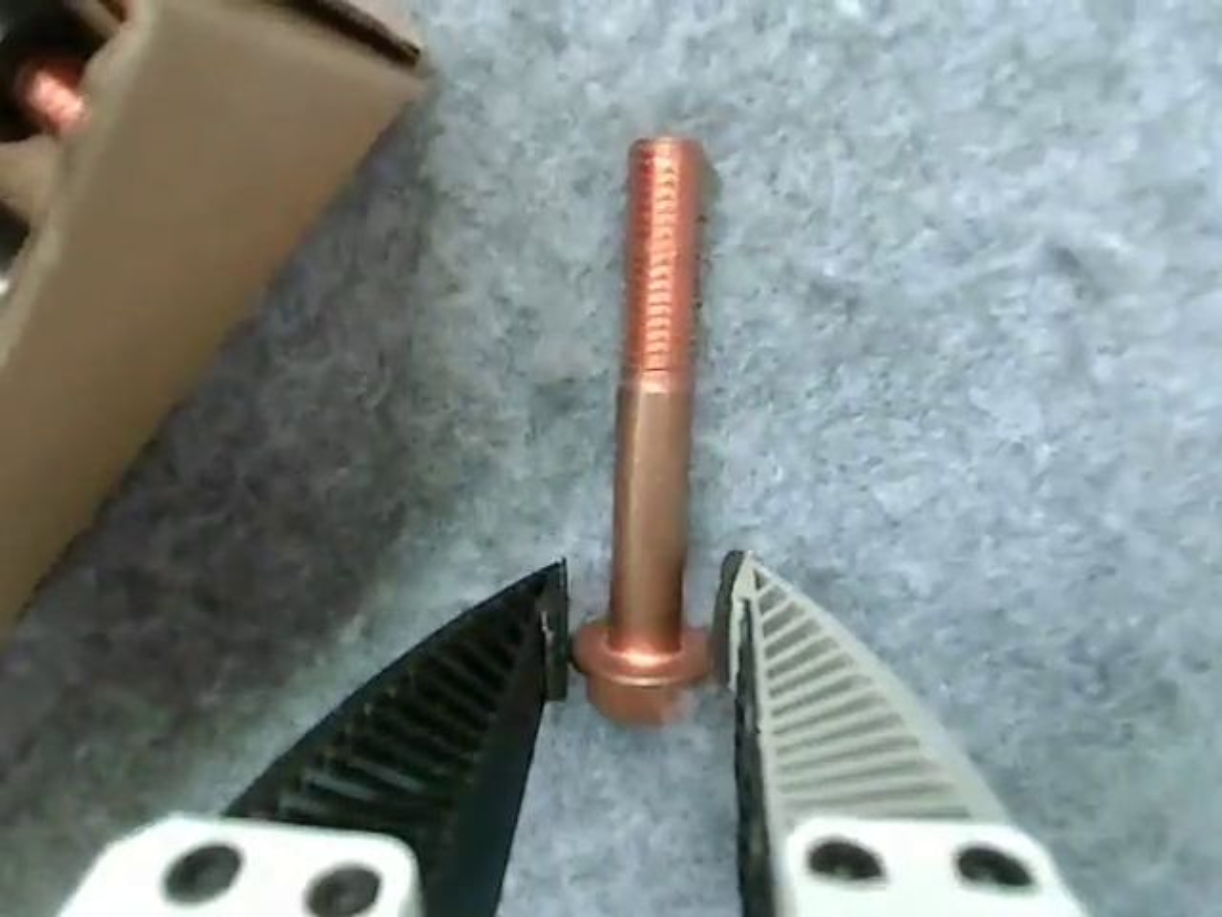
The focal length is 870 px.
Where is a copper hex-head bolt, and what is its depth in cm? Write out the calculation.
Position in the image: (638, 658)
Opposite edges: (640, 140), (640, 723)
Size in pixels = 723 - 140 = 583 px
True size ~ 7.6 cm
Depth = focal length * true size / size in pixels = 870 * 7.6 / 583 = 11.3 cm
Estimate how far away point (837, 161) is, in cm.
10.5
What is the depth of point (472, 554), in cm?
12.8
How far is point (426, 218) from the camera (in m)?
0.11
